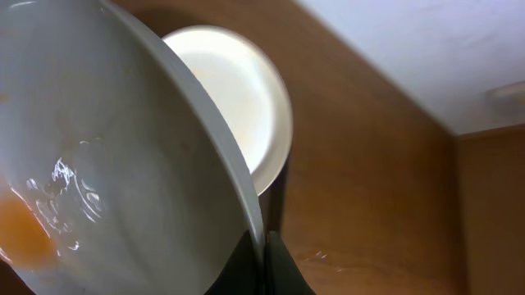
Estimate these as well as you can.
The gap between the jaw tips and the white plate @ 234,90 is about 25 cm.
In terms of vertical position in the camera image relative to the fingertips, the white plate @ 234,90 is further up.
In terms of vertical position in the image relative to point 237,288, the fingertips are further up.
